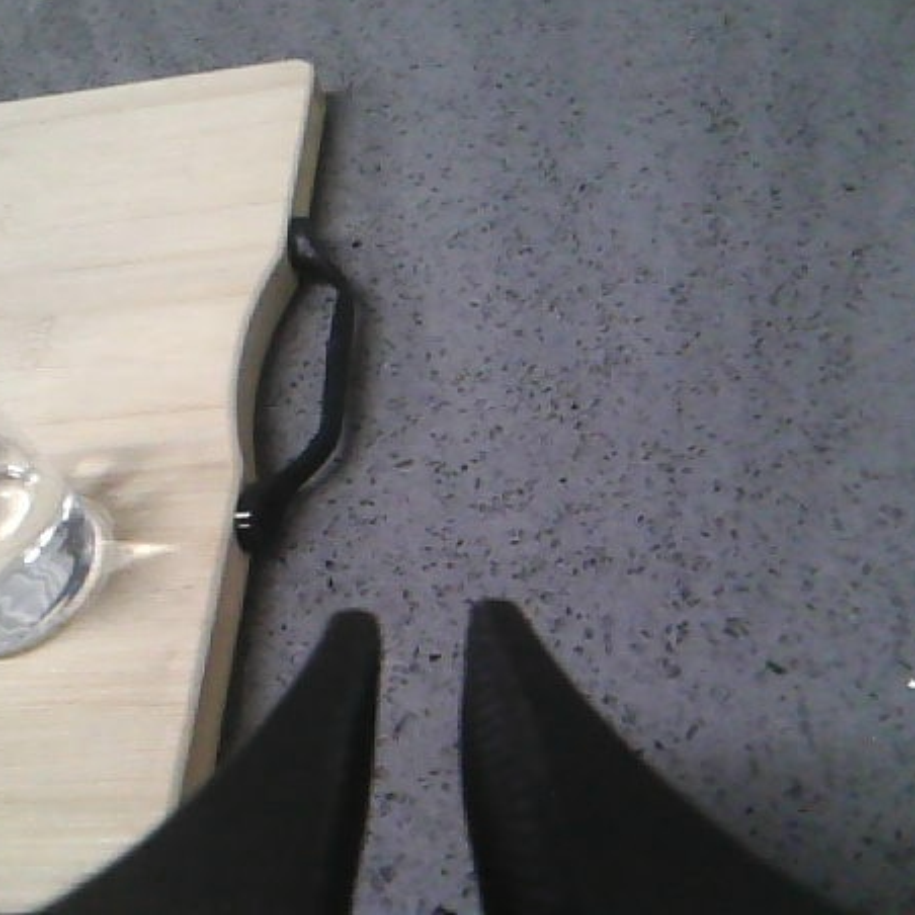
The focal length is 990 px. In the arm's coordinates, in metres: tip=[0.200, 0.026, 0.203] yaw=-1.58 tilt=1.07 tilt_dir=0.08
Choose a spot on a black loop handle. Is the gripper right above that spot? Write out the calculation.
Black loop handle: pixel (266, 498)
Going straight down, the gripper lands at: (529, 891)
Gap right in the picture ≈ -0.055 m
Gap up in the picture ≈ 0.087 m
Picture right, in the arm's axes = (cos(yaw), sin(yaw)) = (cos(-1.58), sin(-1.58)) = (-0.009, -1.000)
Picture up, in the arm's axes = (-sin(yaw), cos(yaw)) = (1.000, -0.009)
Move = gap right × picture right + gap up × picture up = -0.055 × (-0.009, -1.000) + 0.087 × (1.000, -0.009) = (0.087, 0.054) m
Goal = tip + move = (0.200, 0.026) + (0.087, 0.054) = (0.287, 0.080) m
Distance to move = √(0.087² + 0.054²) = 0.102 m
Lined up (within 0.02 m)? 0.102 ≥ 0.02, so no
